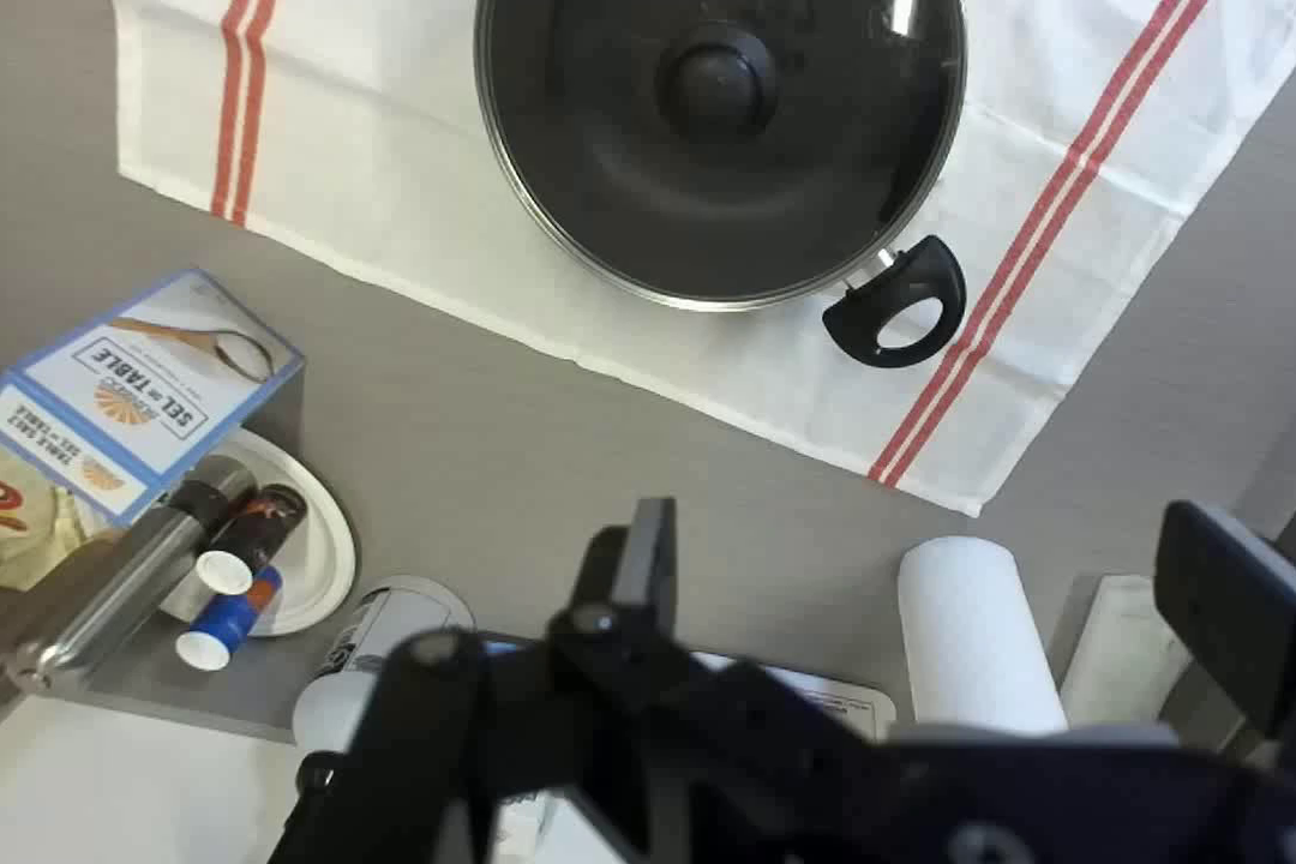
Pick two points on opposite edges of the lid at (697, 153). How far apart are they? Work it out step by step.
Actual size ≈ 23.6 cm
Edge pixels: (501, 153), (945, 153)
Size in pixels = 945 - 501 = 444 px
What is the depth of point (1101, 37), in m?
0.514
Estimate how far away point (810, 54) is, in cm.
45.3
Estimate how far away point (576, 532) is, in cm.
71.2
